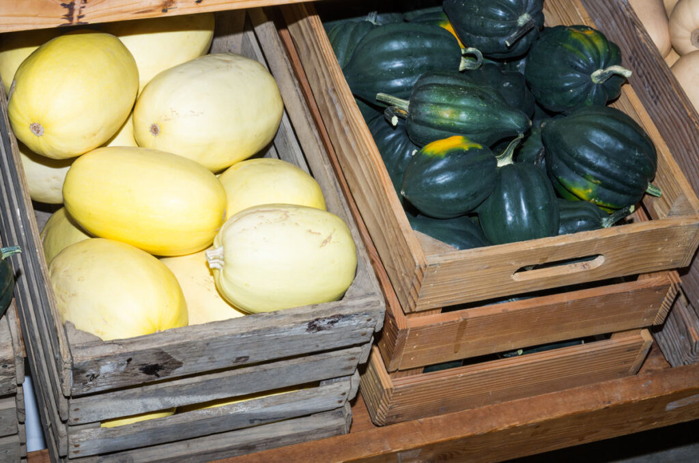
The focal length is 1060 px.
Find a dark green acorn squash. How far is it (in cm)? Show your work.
Position in the image: (457, 110)
Endpoints: (377, 97), (529, 121)
Apparent span = sqrt((529 - 377)^2 + (121 - 97)^2) = 154 px
Real span: about 17.0 cm
Distance from the camera = focal length * real span / apparent span = 1060 * 17.0 / 154 = 117.0 cm
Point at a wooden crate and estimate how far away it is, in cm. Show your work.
Position in the image: (499, 377)
Endpoints: (365, 401), (648, 350)
Apparent span = sqrt((648 - 365)^2 + (401 - 350)^2) = 288 px
Real span: about 33.3 cm
Distance from the camera = focal length * real span / apparent span = 1060 * 33.3 / 288 = 122.6 cm
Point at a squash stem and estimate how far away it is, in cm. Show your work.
Position in the image: (609, 74)
Endpoints: (590, 78), (630, 69)
Apparent span = sqrt((630 - 590)^2 + (78 - 69)^2) = 41 px
Real span: about 4.7 cm
Distance from the camera = focal length * real span / apparent span = 1060 * 4.7 / 41 = 121.5 cm
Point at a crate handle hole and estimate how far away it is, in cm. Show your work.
Position in the image: (558, 268)
Endpoints: (512, 276), (604, 259)
Apparent span = sqrt((604 - 512)^2 + (276 - 259)^2) = 94 px
Real span: about 10.0 cm
Distance from the camera = focal length * real span / apparent span = 1060 * 10.0 / 94 = 112.8 cm
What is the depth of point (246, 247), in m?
1.043
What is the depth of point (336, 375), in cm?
110.6
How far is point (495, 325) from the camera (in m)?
1.157
